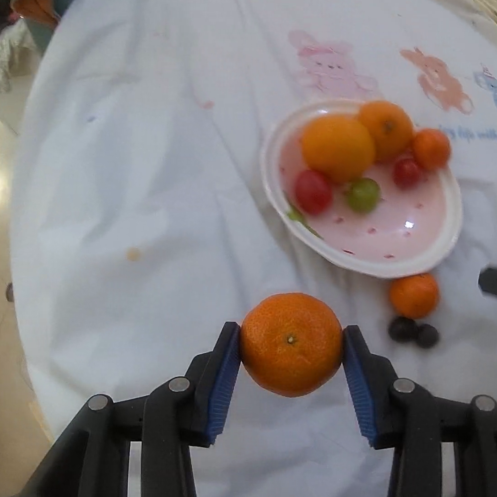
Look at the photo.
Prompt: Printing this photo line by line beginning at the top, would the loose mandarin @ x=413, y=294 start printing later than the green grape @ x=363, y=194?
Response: yes

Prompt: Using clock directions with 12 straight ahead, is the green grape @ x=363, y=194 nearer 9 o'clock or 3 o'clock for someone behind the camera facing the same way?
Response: 3 o'clock

